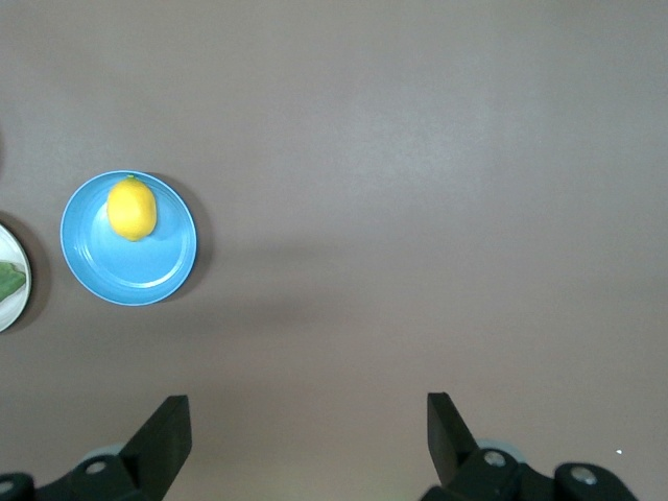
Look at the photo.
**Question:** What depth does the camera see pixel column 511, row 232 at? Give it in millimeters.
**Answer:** 600 millimeters.

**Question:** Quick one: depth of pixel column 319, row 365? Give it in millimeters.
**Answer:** 635 millimeters.

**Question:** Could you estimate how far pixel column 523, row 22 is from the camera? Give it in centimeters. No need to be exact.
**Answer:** 56 centimeters.

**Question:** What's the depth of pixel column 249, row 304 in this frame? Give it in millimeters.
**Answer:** 621 millimeters.

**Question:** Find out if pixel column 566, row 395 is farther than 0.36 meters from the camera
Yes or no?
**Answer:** Yes.

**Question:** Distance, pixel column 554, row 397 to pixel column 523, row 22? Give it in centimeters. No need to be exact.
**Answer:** 56 centimeters.

